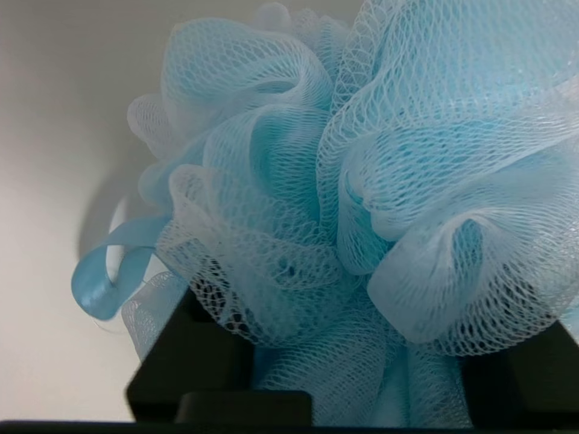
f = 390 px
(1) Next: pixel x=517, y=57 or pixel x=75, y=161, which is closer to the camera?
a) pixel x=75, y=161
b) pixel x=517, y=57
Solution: b
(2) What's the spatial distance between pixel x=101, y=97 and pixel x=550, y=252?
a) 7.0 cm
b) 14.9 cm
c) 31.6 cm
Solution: b
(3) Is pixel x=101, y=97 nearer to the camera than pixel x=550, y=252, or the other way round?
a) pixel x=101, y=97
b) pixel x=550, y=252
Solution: b
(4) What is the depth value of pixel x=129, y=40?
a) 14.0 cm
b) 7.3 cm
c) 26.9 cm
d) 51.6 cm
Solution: a
